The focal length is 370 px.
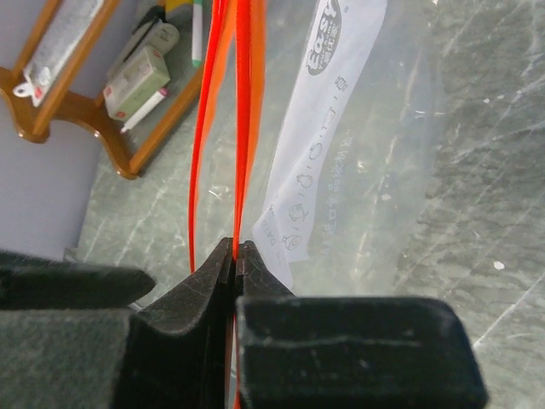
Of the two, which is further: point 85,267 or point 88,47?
point 88,47

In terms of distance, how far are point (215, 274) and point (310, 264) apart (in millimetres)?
319

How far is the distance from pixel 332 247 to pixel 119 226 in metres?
0.376

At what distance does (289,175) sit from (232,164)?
1.072ft

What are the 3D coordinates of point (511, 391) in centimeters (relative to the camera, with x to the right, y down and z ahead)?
(19.3, 15.2, 30.8)

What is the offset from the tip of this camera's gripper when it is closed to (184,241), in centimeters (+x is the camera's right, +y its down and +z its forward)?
(-11.1, 3.5, 37.0)

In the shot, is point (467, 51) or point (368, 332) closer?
point (368, 332)

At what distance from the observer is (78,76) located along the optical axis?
1.920 feet

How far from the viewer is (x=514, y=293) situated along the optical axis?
0.314 metres

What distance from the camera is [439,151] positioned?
0.355 metres

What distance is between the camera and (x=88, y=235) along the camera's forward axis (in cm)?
64.8

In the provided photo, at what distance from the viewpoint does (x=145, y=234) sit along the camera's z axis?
22.25 inches

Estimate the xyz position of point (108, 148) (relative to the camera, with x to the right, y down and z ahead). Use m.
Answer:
(-0.259, -0.088, 0.568)

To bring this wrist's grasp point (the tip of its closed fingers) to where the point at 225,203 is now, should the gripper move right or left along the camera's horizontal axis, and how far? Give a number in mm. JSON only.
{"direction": "left", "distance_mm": 49}

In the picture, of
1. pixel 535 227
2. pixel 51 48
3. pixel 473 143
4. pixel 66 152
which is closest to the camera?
pixel 535 227

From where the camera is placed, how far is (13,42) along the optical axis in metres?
0.512

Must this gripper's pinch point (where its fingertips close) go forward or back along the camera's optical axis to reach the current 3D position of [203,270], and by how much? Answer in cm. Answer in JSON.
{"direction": "back", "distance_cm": 4.0}

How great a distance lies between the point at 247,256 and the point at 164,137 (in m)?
0.482

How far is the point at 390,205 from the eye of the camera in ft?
1.228

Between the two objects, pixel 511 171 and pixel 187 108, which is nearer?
pixel 511 171

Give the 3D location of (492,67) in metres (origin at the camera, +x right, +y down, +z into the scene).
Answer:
(0.196, -0.122, 0.339)

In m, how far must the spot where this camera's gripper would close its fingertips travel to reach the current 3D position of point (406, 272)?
0.258

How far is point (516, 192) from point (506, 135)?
5.1 cm

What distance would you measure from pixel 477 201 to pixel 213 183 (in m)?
0.311

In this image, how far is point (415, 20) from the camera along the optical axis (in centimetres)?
37.9

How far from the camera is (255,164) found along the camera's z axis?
18.36 inches

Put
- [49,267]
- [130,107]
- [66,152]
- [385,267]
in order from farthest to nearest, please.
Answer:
[66,152] > [130,107] > [385,267] > [49,267]
